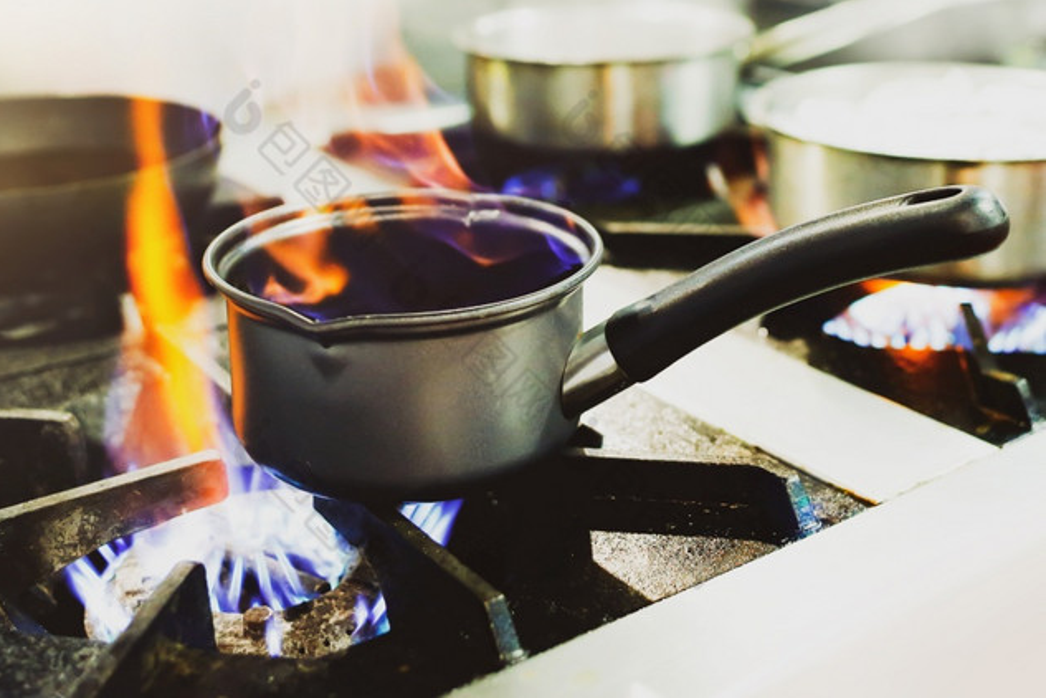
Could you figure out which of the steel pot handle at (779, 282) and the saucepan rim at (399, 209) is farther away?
the saucepan rim

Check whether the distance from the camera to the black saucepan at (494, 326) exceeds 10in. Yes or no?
yes

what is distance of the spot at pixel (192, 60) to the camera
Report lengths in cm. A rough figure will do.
97cm

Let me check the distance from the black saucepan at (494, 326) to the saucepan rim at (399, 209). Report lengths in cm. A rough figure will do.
13cm

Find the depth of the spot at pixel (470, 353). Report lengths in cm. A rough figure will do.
55cm

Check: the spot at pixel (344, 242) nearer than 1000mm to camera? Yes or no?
yes

